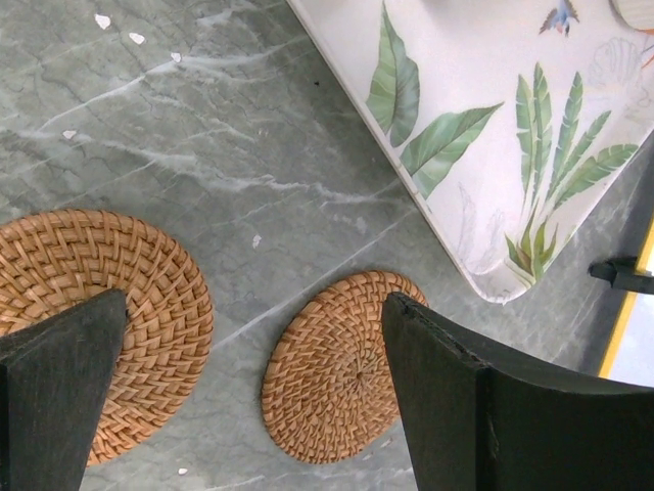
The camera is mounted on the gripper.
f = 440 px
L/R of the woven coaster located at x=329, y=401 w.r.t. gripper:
Right
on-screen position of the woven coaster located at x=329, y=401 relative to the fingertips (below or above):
Below
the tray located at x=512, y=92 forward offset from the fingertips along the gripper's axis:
5 in
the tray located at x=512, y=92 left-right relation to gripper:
Right
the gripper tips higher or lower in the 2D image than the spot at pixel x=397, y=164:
Lower
